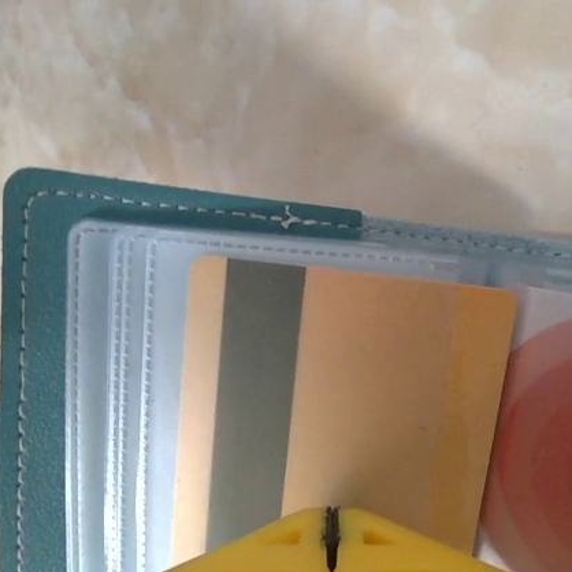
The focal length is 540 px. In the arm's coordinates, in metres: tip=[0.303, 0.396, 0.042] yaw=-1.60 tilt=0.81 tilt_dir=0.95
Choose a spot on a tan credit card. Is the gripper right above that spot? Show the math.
Tan credit card: at (345, 389)
Going straight down, the gripper lands at: (423, 494)
Offset right in the picture ≈ 0.001 m
Offset up in the picture ≈ 0.025 m
Picture right, in the arm's axes = (cos(yaw), sin(yaw)) = (cos(-1.60), sin(-1.60)) = (-0.029, -1.000)
Picture up, in the arm's axes = (-sin(yaw), cos(yaw)) = (1.000, -0.029)
Move = offset right × picture right + offset up × picture up = 0.001 × (-0.029, -1.000) + 0.025 × (1.000, -0.029) = (0.025, -0.002) m
New position = tip + move = (0.303, 0.396) + (0.025, -0.002) = (0.328, 0.394) m
Length of the move = √(0.025² + (-0.002)²) = 0.025 m
Lined up (within 0.02 m)? 0.025 ≥ 0.02, so no
